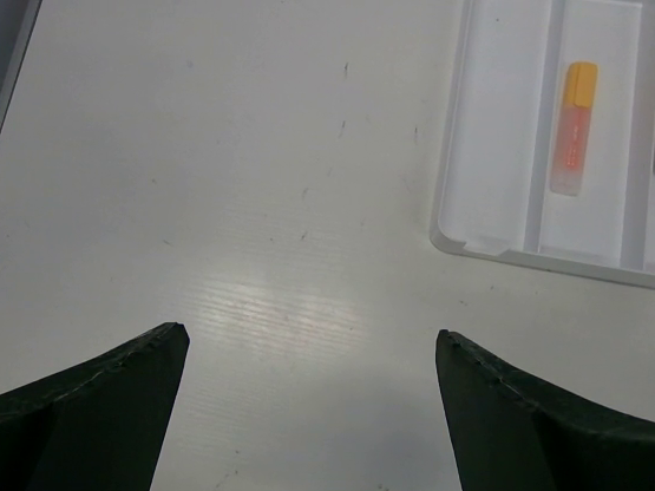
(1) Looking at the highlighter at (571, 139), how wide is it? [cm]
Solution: Close to 2.6 centimetres.
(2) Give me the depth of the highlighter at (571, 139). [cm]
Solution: 39.1 centimetres.
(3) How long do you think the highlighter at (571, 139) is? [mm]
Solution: I'd put the highlighter at (571, 139) at 116 millimetres.
